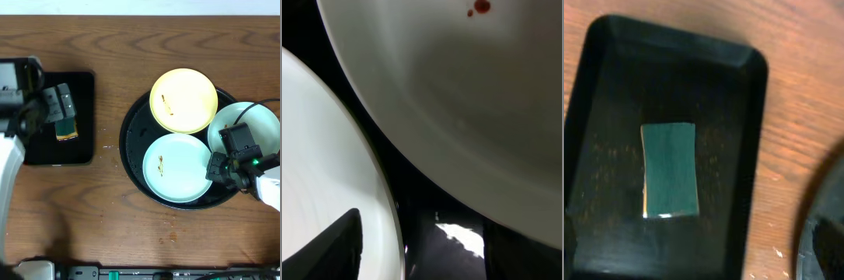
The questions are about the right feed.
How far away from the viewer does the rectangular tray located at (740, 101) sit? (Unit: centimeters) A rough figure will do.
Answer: 30 cm
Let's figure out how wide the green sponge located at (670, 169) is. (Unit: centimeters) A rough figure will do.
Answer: 5 cm
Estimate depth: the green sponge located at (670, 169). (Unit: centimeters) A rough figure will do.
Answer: 24 cm
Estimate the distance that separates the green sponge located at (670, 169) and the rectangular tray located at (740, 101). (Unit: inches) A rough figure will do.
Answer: 5 in
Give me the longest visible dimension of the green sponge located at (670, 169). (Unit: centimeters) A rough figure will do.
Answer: 9 cm
